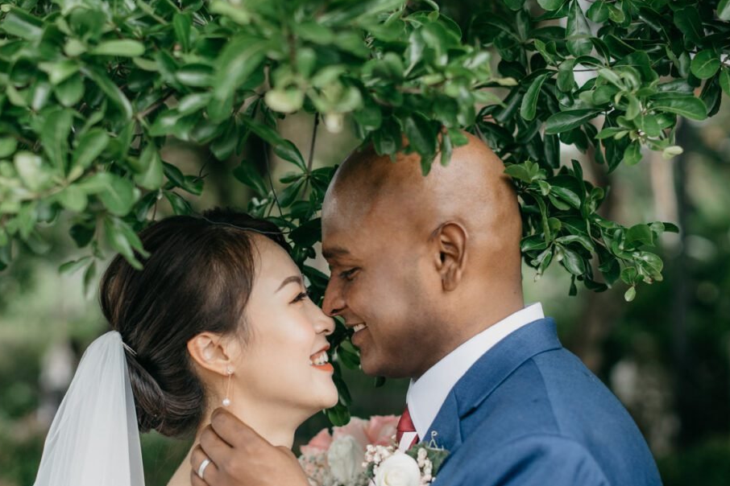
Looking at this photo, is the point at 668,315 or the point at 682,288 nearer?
the point at 682,288

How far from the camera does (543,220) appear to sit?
8.67 ft

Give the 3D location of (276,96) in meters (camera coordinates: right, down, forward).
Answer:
(-0.15, -0.25, 1.74)

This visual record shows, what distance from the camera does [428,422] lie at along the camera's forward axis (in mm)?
2658

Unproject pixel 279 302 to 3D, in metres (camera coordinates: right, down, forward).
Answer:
(-0.24, 0.17, 2.85)

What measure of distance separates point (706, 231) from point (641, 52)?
1488cm

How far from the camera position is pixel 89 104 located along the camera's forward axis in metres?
2.05

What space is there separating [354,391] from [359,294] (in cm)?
952

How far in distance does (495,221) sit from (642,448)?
646mm

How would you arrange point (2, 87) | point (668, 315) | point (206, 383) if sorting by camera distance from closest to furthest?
point (2, 87) < point (206, 383) < point (668, 315)

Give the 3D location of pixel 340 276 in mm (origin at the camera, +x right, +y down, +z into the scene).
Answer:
(-65, 88, 2674)

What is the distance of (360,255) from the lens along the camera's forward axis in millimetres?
2594

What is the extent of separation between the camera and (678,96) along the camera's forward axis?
8.10 feet

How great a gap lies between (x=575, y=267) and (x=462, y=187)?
45cm

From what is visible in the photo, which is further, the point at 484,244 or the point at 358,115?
the point at 484,244

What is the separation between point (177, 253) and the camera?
2865mm

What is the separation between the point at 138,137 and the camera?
373cm

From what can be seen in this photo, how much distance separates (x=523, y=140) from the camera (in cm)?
282

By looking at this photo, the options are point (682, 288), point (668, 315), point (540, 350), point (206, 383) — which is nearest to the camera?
point (540, 350)

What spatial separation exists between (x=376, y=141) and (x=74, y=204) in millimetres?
637

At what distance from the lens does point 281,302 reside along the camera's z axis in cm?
285

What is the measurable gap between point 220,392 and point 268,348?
218 mm

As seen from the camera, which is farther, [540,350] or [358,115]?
[540,350]
